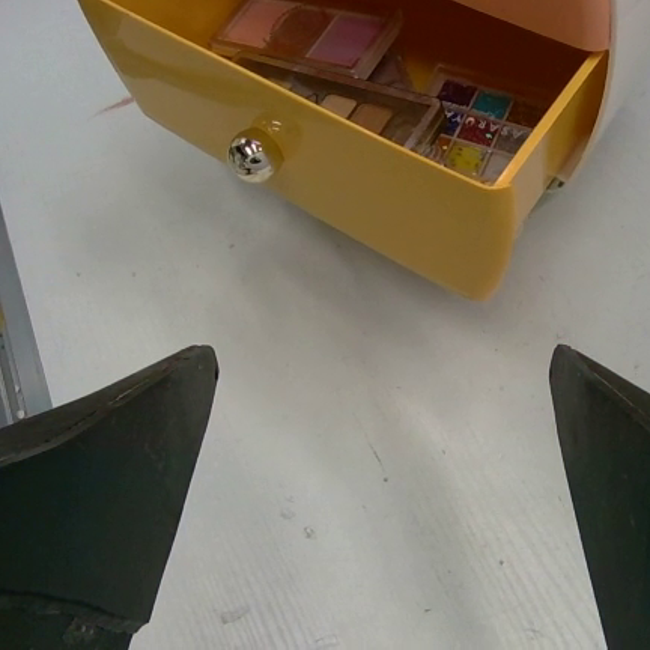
Of the multicoloured palette near column 474, row 124 and the pink palette near column 309, row 35, the one with less distance to the fingertips is the multicoloured palette.
Comparing the yellow drawer near column 376, row 185 with the round metal knob near column 252, row 152, the fingertips are nearer to the yellow drawer.
